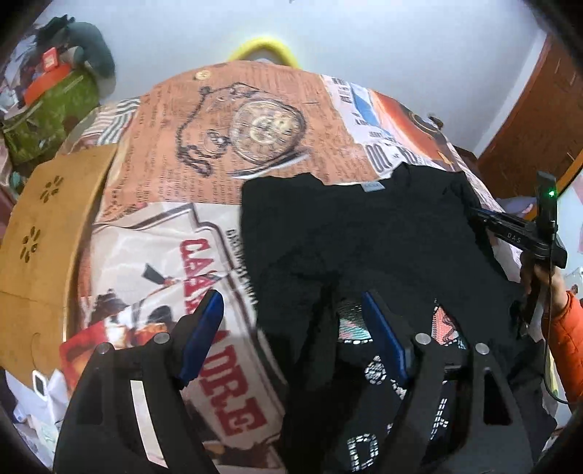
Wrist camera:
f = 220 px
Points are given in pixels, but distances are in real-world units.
Q: What is the direct line distance between point (297, 366) and point (296, 349)? Reply in plain English.
A: About 1.5 centimetres.
Q: For this image, determine the depth of point (366, 263). Reply in plain English.
A: Roughly 19.8 centimetres.
Q: what is distance between point (366, 263) and point (446, 197)
Reply in plain English.
A: 18.1 centimetres or so.
